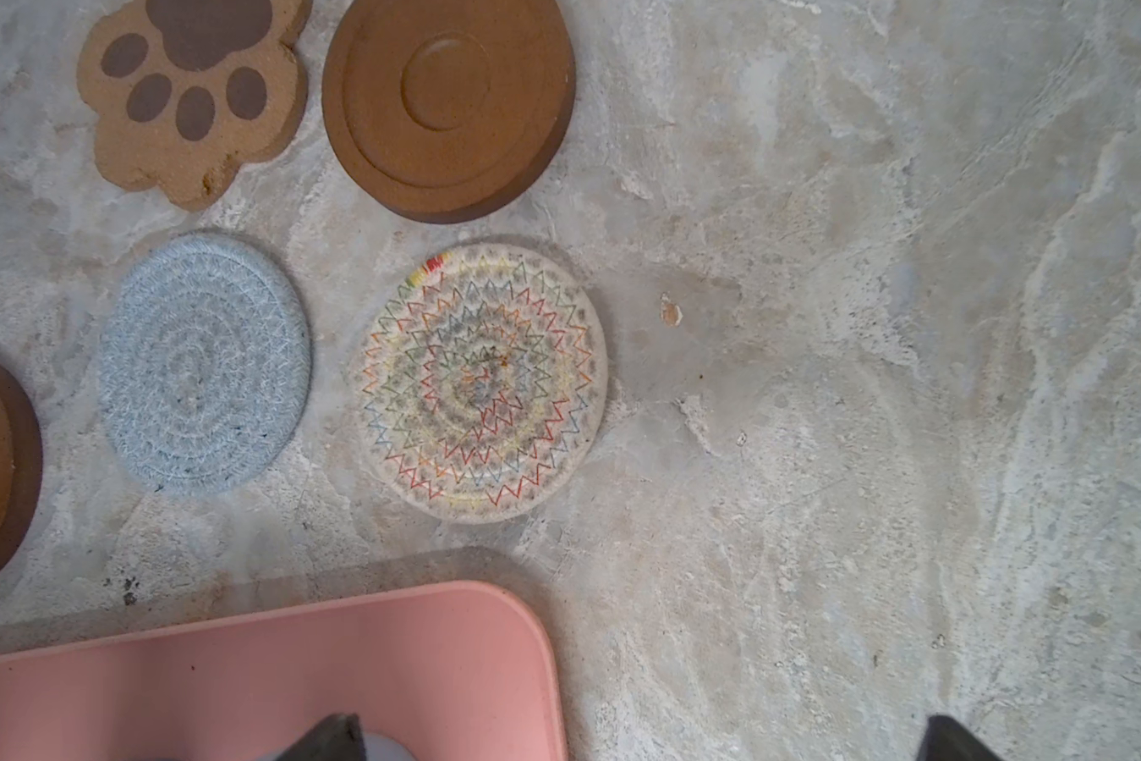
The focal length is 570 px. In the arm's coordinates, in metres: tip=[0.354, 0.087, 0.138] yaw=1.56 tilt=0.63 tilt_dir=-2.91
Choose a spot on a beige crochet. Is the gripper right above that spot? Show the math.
Beige crochet: at (480, 383)
Going straight down, the gripper lands at: (675, 614)
Gap right in the image ≈ -0.077 m
Gap up in the image ≈ 0.083 m
Image right, in the arm's axes = (cos(yaw), sin(yaw)) = (cos(1.56), sin(1.56)) = (0.011, 1.000)
Image up, in the arm's axes = (-sin(yaw), cos(yaw)) = (-1.000, 0.011)
Move = gap right * image right + gap up * image up = -0.077 * (0.011, 1.000) + 0.083 * (-1.000, 0.011) = (-0.084, -0.076) m
Target = tip + move = (0.354, 0.087) + (-0.084, -0.076) = (0.270, 0.011) m
Length of the move = sqrt((-0.084)^2 + (-0.076)^2) = 0.113 m
Lined up (within 0.02 m)? 0.113 >= 0.02, so no
